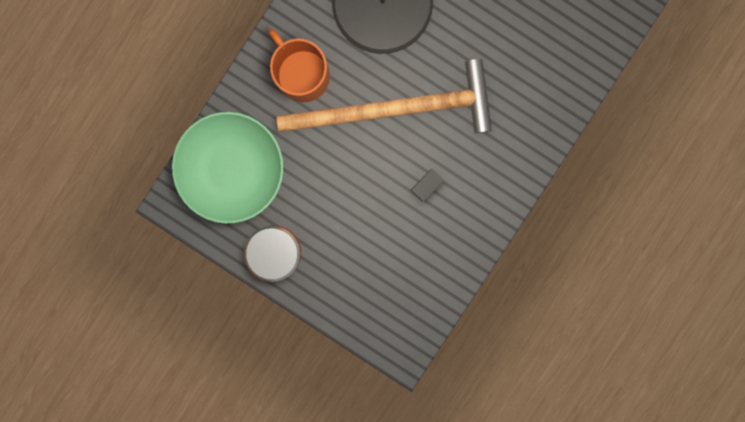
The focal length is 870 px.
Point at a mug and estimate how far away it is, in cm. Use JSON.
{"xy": [299, 69], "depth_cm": 134.3}
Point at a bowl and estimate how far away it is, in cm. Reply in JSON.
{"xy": [227, 167], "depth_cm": 134.6}
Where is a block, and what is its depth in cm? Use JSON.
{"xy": [427, 185], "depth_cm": 131.6}
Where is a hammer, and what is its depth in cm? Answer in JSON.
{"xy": [403, 106], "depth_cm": 132.3}
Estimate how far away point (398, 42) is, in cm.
132.9
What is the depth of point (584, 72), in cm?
134.8
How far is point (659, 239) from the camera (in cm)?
222.9
